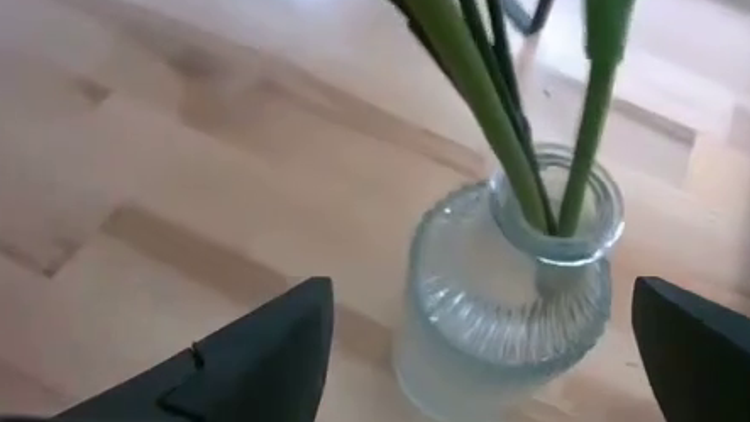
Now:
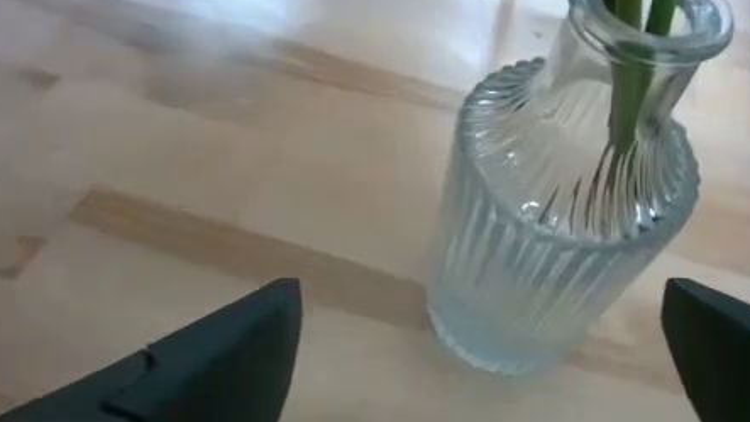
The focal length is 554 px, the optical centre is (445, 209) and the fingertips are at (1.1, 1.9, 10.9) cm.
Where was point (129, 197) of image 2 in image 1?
[155, 215]
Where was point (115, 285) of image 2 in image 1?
[134, 295]
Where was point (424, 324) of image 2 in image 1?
[388, 367]
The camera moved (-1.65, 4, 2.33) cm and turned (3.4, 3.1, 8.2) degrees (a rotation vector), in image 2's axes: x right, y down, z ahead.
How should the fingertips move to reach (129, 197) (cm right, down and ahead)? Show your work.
Match in image 1: (155, 215)
Lens distortion: small
Without the rotation = (155, 215) rotated by (-3.4, -3.1, -8.2) degrees = (121, 294)
Disparity in y = 294 − 197 = 97 px
Pixels from centre = 294 − 209 = 85 px
Depth = (focal length × move down − pixels from centre × move ahead) / disparity = (554 × 4 − 85 × 2.33) / 97 = (2216 − 198.05) / 97 = 2017.95 / 97 = 20.8 cm
Right of the camera = (x − centre x) × depth / focal length = (129 − 445) × 20.8 / 554 = -11.9 cm
Down from the camera = (y − centre y) × depth / focal length = (197 − 209) × 20.8 / 554 = -0.5 cm
From the fingertips = (right, down, depth) − fingertips = (-11.9, -0.5, 20.8) − (1.1, 1.9, 10.9) = (-13.0, -2.4, 9.9) cm
Between the fingers? no
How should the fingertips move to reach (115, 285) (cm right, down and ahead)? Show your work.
Match in image 1: (134, 295)
Lens distortion: small
Without the rotation = (134, 295) rotated by (-3.4, -3.1, -8.2) degrees = (108, 380)
Disparity in y = 380 − 285 = 95 px
Pixels from centre = 380 − 209 = 171 px
Depth = (focal length × move down − pixels from centre × move ahead) / disparity = (554 × 4 − 171 × 2.33) / 95 = (2216 − 398.43) / 95 = 1817.57 / 95 = 19.1 cm
Right of the camera = (x − centre x) × depth / focal length = (115 − 445) × 19.1 / 554 = -11.4 cm
Down from the camera = (y − centre y) × depth / focal length = (285 − 209) × 19.1 / 554 = 2.6 cm
From the fingertips = (right, down, depth) − fingertips = (-11.4, 2.6, 19.1) − (1.1, 1.9, 10.9) = (-12.5, 0.7, 8.2) cm
Between the fingers? no
